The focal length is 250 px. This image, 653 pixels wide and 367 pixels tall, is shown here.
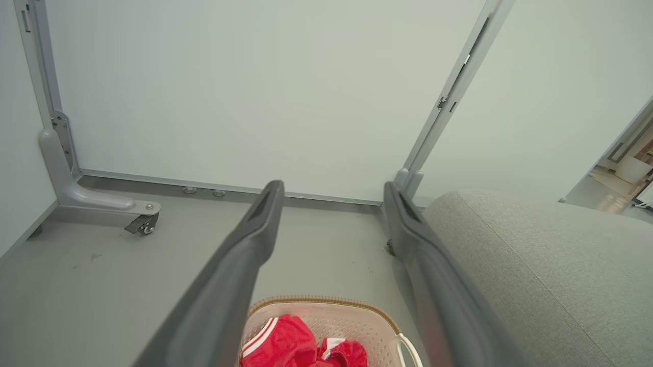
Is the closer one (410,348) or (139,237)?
(410,348)

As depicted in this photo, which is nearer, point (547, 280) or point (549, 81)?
point (547, 280)

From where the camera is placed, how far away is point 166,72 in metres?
0.562

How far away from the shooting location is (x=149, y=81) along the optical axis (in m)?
0.563

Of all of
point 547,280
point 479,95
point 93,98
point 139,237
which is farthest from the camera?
point 479,95

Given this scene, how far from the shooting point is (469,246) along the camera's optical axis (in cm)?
52.5

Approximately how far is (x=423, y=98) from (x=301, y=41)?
1.281 ft

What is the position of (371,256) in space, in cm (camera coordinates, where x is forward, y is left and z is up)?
(80.0, -14.2, -25.6)

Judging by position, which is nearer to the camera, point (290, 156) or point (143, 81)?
point (143, 81)

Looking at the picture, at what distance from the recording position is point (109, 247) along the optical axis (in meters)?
0.574

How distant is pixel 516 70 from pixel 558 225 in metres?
0.485

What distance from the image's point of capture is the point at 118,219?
639mm

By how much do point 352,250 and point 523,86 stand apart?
30.05 inches

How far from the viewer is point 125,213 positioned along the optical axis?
58.9 centimetres

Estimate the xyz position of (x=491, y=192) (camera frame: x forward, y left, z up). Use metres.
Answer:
(0.629, -0.418, -0.043)

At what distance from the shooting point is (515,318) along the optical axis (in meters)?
0.410

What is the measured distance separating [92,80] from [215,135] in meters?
0.284

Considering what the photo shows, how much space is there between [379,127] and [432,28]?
0.289m

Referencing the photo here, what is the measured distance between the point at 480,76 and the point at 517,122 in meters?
0.270

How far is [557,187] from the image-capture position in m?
1.139

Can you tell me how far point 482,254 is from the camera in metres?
0.497

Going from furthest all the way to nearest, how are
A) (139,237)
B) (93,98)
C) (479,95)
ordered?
1. (479,95)
2. (139,237)
3. (93,98)

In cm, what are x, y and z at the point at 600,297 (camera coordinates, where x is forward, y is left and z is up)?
(37.9, -44.6, -19.8)
